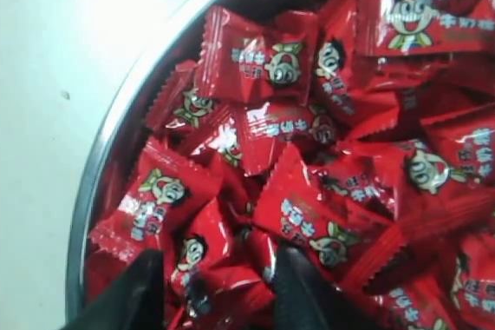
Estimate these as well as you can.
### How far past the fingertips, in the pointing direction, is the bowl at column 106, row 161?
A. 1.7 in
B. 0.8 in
A

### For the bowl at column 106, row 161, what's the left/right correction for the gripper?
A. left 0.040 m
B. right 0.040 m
A

